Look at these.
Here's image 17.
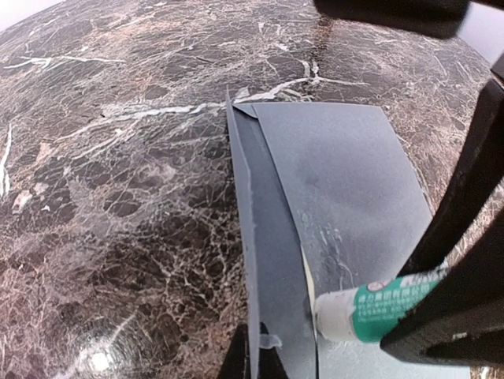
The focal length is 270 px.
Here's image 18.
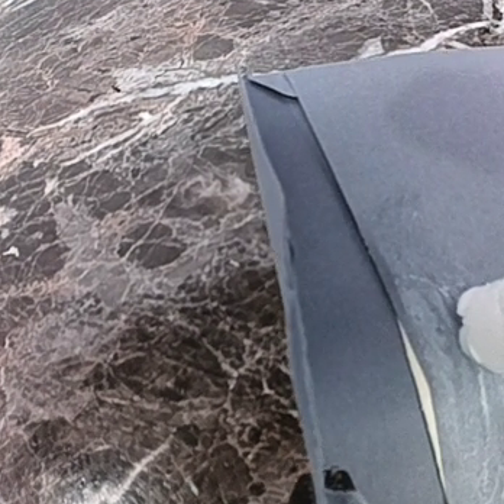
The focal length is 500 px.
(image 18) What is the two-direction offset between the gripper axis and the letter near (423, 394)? 0.9 inches right, 0.3 inches up.
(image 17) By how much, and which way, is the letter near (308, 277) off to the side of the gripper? 1.0 inches right.
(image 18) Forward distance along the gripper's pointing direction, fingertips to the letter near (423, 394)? 0.9 inches.
